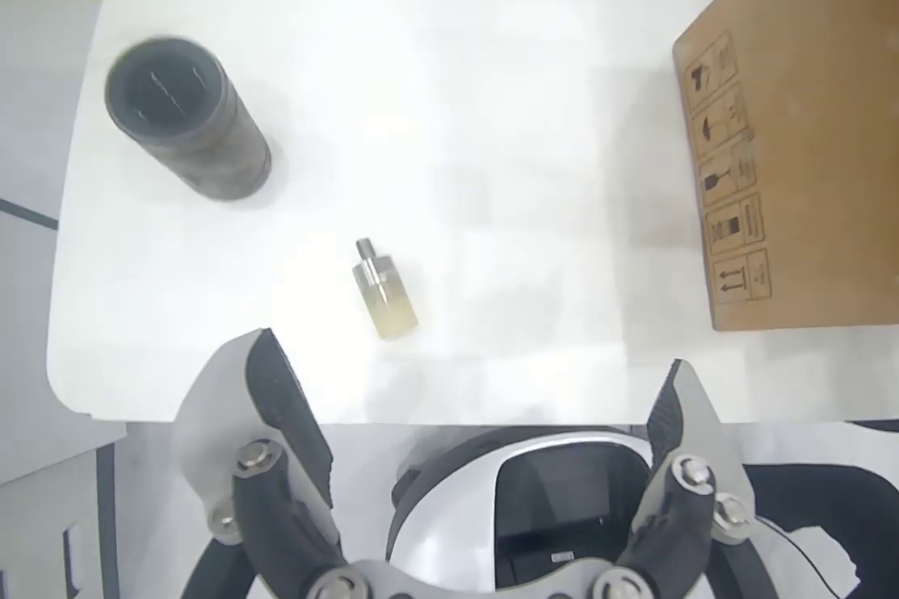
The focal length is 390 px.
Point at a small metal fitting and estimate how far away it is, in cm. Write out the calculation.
Position in the image: (388, 295)
Endpoints: (361, 238), (401, 336)
Size in pixels = √((401 - 361)² + (336 - 238)²) = 106 px
Actual size ≈ 6.2 cm
Distance from the camera = focal length · actual size / size in pixels = 390 · 6.2 / 106 = 22.8 cm
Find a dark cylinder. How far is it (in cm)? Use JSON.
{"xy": [187, 130], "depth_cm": 15.6}
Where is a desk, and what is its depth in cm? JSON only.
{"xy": [484, 85], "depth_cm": 26.2}
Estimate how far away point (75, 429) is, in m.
0.548
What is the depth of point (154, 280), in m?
0.212
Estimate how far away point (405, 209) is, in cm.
24.8
